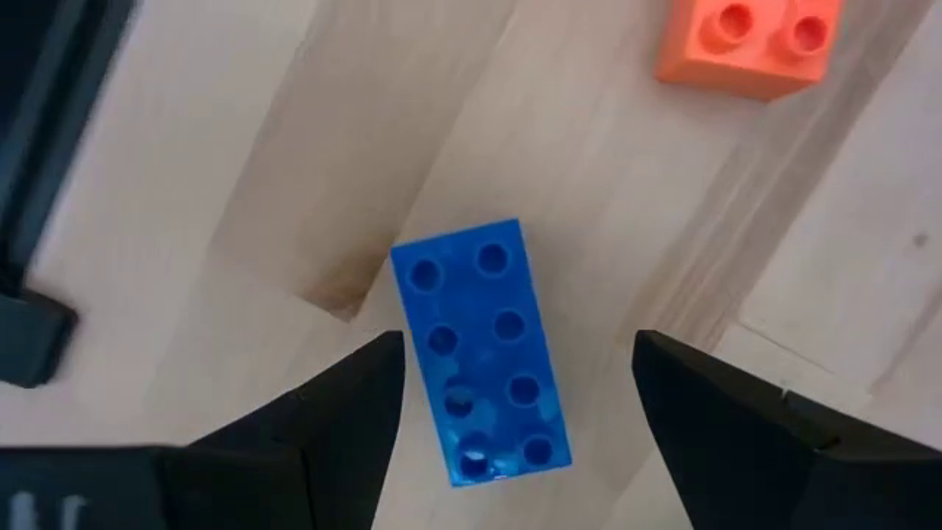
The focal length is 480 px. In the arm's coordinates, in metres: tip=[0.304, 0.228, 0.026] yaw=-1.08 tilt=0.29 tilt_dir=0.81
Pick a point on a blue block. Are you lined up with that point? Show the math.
Blue block: at (462, 270)
Going straight down, the gripper lands at: (520, 342)
Gap right in the image ≈ -0.014 m
Gap up in the image ≈ 0.018 m
Image right, in the arm's axes = (cos(yaw), sin(yaw)) = (cos(-1.08), sin(-1.08)) = (0.471, -0.882)
Image up, in the arm's axes = (-sin(yaw), cos(yaw)) = (0.882, 0.471)
Move = gap right × image right + gap up × image up = -0.014 × (0.471, -0.882) + 0.018 × (0.882, 0.471) = (0.009, 0.021) m
Goal = tip + move = (0.304, 0.228) + (0.009, 0.021) = (0.313, 0.249) m
Length of the move = √(0.009² + 0.021²) = 0.023 m
Lined up (within 0.02 m)? 0.023 ≥ 0.02, so no
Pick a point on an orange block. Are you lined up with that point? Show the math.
Orange block: at (746, 46)
Going straight down, the gripper lands at: (520, 342)
Gap right in the image ≈ 0.052 m
Gap up in the image ≈ 0.070 m
Image right, in the arm's axes = (cos(yaw), sin(yaw)) = (cos(-1.08), sin(-1.08)) = (0.471, -0.882)
Image up, in the arm's axes = (-sin(yaw), cos(yaw)) = (0.882, 0.471)
Move = gap right × image right + gap up × image up = 0.052 × (0.471, -0.882) + 0.070 × (0.882, 0.471) = (0.086, -0.013) m
Goal = tip + move = (0.304, 0.228) + (0.086, -0.013) = (0.390, 0.215) m
Length of the move = √(0.086² + (-0.013)²) = 0.087 m
Lined up (within 0.02 m)? 0.087 ≥ 0.02, so no
